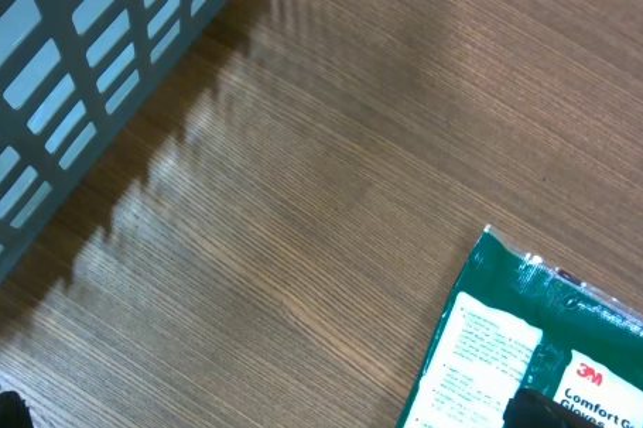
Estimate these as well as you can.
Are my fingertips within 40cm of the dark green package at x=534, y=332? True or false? True.
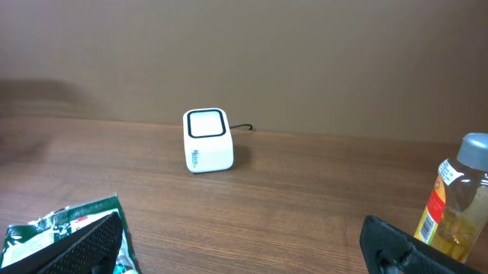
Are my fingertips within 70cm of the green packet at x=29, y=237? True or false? True.
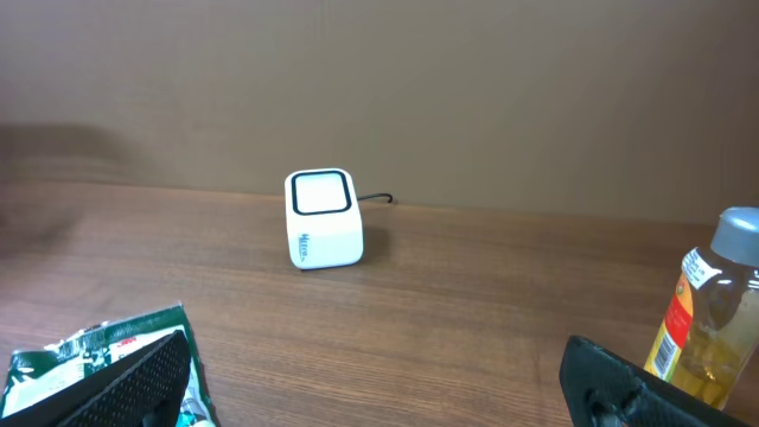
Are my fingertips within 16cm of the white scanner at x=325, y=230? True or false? False.
